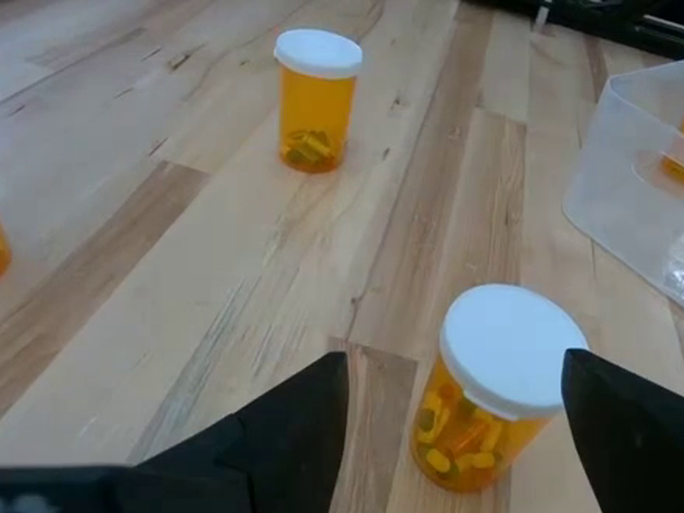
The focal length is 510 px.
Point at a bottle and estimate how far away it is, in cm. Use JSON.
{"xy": [488, 396], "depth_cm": 14.2}
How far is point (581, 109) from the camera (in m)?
0.455
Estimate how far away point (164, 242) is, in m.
0.241
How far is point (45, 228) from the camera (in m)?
0.231
